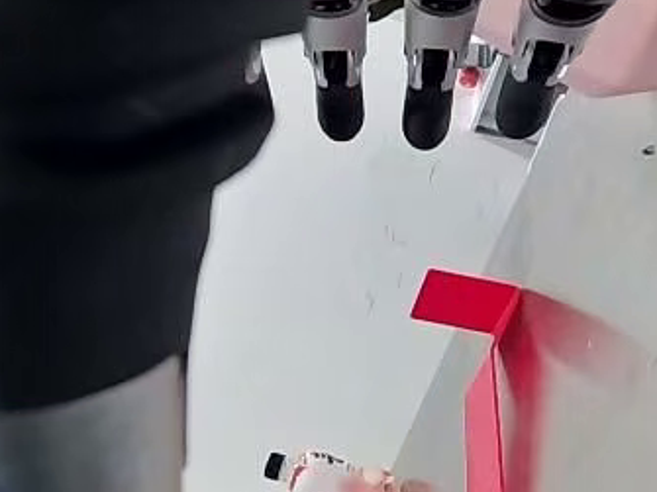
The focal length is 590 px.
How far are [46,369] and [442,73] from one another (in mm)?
129

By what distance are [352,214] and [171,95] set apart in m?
0.862

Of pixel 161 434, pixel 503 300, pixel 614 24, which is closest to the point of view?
pixel 161 434

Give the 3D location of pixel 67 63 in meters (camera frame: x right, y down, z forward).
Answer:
(-0.020, -0.014, 0.046)

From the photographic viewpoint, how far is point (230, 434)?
0.810 m

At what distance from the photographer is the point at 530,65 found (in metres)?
0.145

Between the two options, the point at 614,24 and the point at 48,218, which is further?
the point at 614,24

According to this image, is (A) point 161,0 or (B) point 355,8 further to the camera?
(B) point 355,8

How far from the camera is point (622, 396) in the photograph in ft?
0.804

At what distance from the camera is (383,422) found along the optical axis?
0.830m

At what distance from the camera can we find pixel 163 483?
0.232 ft

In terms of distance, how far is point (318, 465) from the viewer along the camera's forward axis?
2.135ft

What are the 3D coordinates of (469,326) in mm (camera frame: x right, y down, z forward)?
(107, 61, 450)

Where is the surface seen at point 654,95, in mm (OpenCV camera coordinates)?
(161, -75, 290)

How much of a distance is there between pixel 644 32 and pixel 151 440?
0.248 meters

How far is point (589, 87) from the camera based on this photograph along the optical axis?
25.7cm

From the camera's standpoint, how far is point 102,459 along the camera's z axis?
64 mm

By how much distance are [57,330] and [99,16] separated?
0.029 metres

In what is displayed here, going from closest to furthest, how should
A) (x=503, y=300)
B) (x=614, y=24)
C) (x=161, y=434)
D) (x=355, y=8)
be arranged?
(x=161, y=434) < (x=355, y=8) < (x=614, y=24) < (x=503, y=300)

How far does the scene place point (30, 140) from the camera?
48 mm

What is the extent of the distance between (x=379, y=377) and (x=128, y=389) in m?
0.810

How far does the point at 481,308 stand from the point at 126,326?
405 millimetres
